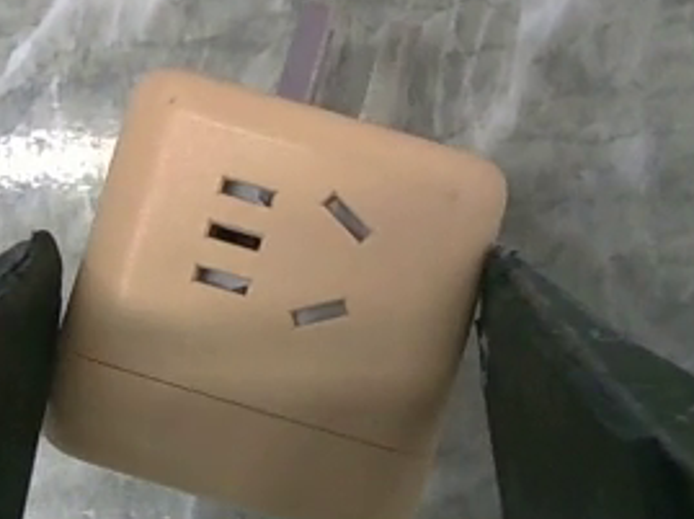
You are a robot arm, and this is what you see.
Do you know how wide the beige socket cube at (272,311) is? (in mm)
Approximately 55 mm.
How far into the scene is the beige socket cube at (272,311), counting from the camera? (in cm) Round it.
Approximately 14 cm.
